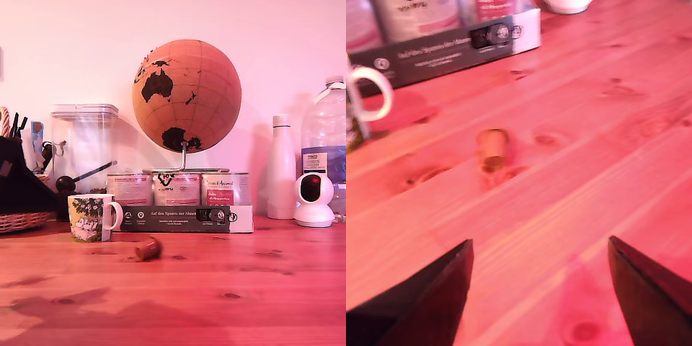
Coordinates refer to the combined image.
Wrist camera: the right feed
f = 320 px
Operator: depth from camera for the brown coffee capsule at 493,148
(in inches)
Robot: 12.5
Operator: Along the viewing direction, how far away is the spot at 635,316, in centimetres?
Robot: 9.9
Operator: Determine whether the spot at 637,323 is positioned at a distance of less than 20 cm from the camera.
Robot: yes
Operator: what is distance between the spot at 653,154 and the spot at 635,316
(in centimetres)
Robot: 23.0
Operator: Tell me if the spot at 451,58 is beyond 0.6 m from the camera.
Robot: no
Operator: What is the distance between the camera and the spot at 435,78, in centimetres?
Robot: 42.5
